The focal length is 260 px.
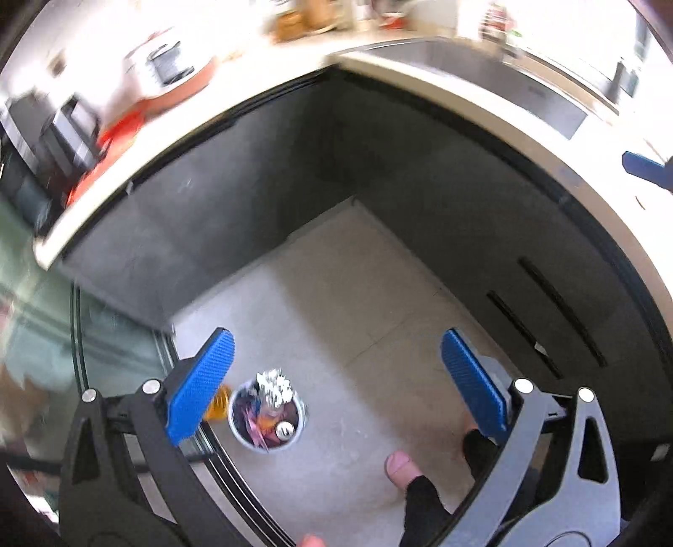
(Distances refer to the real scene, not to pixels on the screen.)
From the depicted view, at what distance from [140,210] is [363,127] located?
0.68 metres

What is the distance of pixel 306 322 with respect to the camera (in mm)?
978

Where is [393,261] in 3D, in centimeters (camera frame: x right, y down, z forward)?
(23.5, -2.6, 107.4)

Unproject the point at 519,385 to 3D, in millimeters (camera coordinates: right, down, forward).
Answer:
(68, 45, 73)

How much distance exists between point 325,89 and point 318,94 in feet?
0.09

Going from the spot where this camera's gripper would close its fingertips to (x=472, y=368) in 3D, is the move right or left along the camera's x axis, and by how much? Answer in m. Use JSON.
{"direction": "right", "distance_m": 0.054}

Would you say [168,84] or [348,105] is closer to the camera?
[168,84]

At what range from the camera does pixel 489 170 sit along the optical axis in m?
0.43

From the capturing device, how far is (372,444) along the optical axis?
29.60 inches

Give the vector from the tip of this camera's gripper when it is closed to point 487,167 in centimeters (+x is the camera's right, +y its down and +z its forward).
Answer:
(29.7, -23.3, 29.7)

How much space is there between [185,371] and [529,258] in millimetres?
613

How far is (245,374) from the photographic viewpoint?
0.89 m

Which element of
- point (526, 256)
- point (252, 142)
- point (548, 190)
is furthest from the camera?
point (252, 142)

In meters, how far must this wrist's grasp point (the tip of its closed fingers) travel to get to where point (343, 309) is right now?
0.88

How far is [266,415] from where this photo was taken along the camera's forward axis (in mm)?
649

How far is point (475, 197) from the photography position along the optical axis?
514 millimetres

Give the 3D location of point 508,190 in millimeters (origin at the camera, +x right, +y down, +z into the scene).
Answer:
(336, -151, 415)

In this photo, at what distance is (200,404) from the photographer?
8.0 cm

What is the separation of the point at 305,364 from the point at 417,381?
415 millimetres

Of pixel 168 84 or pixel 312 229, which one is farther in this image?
pixel 312 229

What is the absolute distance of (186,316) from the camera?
1.01 metres

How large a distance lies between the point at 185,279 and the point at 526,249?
1091 millimetres

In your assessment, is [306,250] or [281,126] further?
[306,250]

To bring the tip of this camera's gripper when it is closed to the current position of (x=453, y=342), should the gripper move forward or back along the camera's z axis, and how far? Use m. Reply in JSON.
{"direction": "back", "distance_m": 0.026}

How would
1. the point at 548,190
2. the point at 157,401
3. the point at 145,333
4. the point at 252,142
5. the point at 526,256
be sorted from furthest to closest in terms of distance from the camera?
the point at 145,333 → the point at 252,142 → the point at 526,256 → the point at 548,190 → the point at 157,401

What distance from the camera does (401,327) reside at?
943mm

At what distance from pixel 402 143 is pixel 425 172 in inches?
3.82
